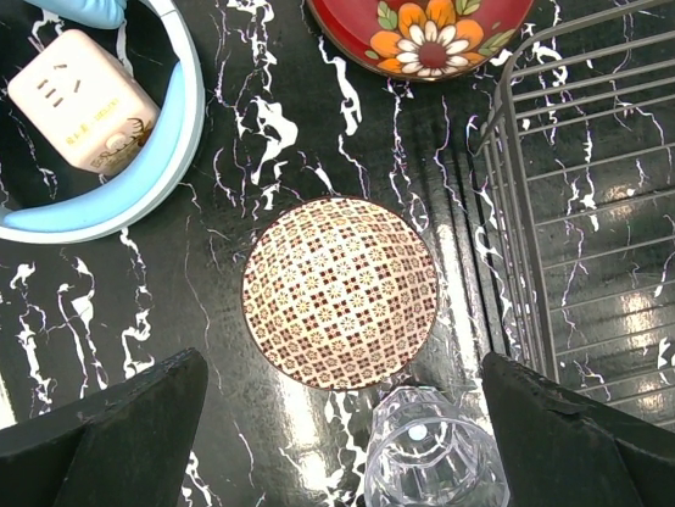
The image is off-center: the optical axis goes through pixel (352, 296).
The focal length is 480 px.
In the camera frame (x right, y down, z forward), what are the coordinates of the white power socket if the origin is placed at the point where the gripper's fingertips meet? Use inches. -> [-6.1, -5.3, 4.6]
